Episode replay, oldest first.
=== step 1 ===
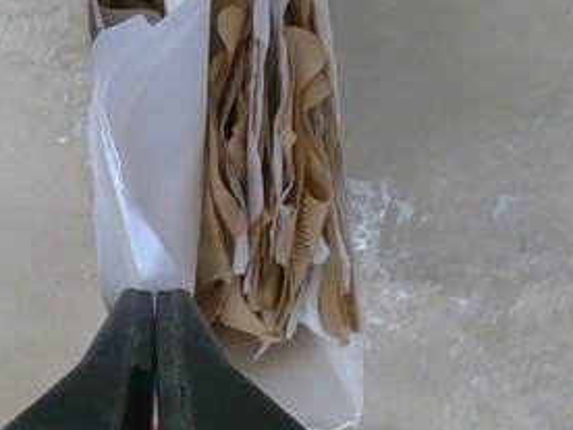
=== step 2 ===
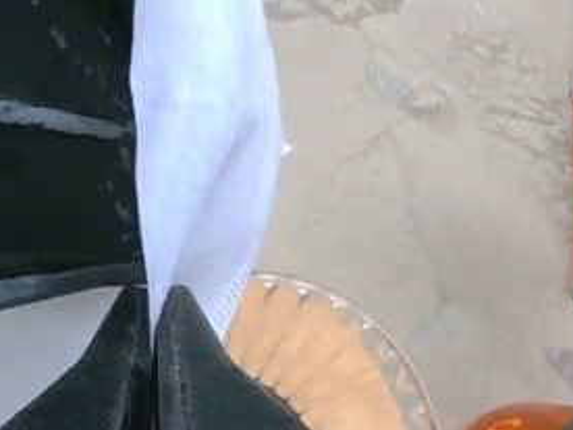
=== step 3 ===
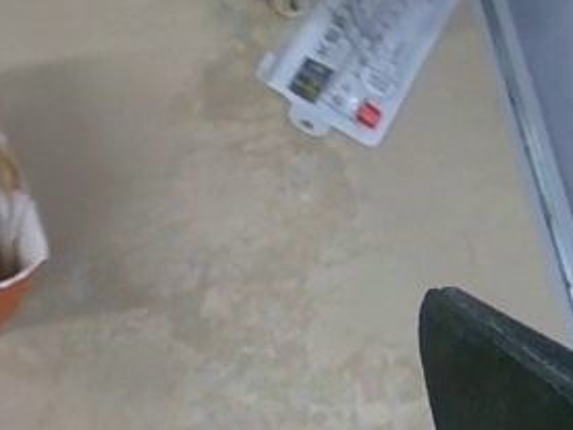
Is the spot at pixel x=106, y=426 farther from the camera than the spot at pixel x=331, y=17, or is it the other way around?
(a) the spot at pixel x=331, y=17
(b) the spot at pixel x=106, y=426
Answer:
a
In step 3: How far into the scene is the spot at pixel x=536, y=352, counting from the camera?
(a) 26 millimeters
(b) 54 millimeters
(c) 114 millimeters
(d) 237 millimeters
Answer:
c
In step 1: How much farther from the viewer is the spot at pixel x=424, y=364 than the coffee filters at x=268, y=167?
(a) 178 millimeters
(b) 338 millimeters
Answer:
a
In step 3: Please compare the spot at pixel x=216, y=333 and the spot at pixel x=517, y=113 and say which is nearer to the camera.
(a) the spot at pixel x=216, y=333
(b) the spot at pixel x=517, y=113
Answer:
a
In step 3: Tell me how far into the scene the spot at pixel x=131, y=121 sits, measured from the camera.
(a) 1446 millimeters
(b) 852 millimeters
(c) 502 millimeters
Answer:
c
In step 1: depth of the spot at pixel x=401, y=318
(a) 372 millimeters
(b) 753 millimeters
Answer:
a
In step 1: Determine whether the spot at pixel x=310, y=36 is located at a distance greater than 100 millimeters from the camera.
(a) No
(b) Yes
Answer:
b
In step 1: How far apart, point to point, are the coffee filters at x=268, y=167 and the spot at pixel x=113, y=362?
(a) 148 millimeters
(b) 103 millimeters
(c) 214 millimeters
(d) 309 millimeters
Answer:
b
